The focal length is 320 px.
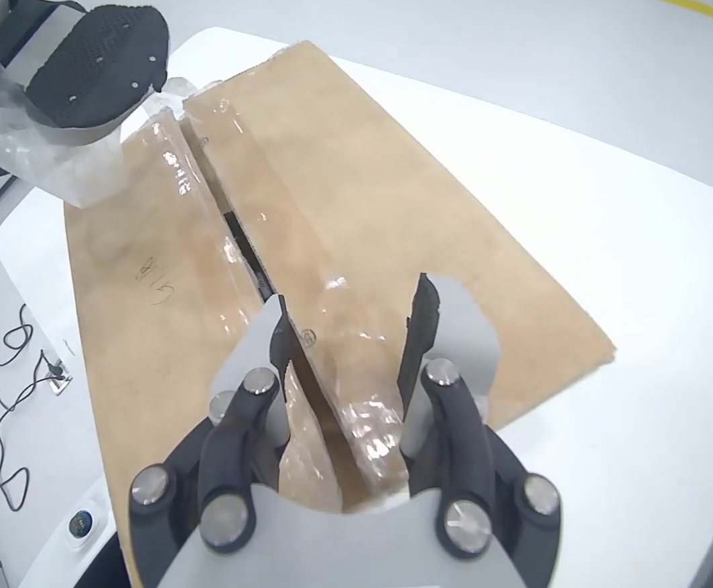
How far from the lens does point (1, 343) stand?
1195mm

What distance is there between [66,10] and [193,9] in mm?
2670

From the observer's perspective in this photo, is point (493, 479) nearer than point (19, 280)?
Yes

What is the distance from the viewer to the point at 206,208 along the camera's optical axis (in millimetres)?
205

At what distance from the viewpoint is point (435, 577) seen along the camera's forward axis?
50 mm

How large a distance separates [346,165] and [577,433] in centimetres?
27.8

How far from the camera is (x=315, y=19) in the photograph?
164.8 centimetres

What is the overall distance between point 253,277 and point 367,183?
86mm

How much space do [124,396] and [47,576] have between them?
2.529 ft

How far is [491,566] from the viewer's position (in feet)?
0.169

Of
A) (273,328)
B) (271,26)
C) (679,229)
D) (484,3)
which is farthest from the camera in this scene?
(271,26)

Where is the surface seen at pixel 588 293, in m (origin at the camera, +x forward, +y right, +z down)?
(0.296, 0.216, 0.000)

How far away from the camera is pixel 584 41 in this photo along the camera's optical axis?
4.152ft

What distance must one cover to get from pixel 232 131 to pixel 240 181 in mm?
51

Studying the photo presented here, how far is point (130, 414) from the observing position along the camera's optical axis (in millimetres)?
164

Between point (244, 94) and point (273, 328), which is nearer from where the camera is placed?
point (273, 328)

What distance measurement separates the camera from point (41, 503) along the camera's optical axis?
0.916 metres

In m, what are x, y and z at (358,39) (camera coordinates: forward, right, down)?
(1.519, 0.004, -1.219)

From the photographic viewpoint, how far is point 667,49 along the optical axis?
3.874ft

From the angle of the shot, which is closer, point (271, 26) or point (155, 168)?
point (155, 168)

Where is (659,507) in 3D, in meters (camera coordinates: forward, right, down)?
(0.223, 0.234, 0.164)

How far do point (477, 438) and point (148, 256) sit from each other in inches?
8.51

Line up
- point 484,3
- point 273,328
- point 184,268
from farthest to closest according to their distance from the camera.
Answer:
point 484,3 → point 184,268 → point 273,328
